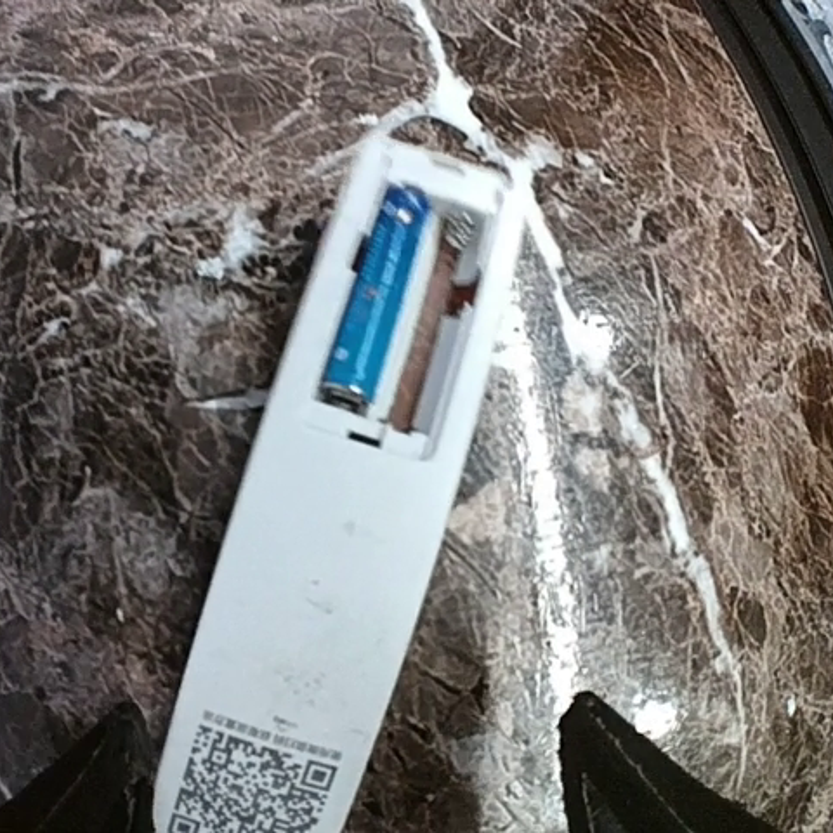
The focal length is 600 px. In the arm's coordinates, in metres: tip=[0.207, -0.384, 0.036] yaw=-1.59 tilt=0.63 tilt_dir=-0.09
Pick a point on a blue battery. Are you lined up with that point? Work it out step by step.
Blue battery: at (356, 360)
Spot straight below the gripper: (359, 734)
Error right in the image: about 0.000 m
Error up in the image: about 0.066 m
Image right, in the arm's axes = (cos(yaw), sin(yaw)) = (cos(-1.59), sin(-1.59)) = (-0.019, -1.000)
Image up, in the arm's axes = (-sin(yaw), cos(yaw)) = (1.000, -0.019)
Move = error right * image right + error up * image up = 0.000 * (-0.019, -1.000) + 0.066 * (1.000, -0.019) = (0.066, -0.001) m
Goal = tip + move = (0.207, -0.384) + (0.066, -0.001) = (0.273, -0.385) m
Length of the move = sqrt(0.066^2 + (-0.001)^2) = 0.066 m
Lined up (within 0.02 m)? 0.066 >= 0.02, so no
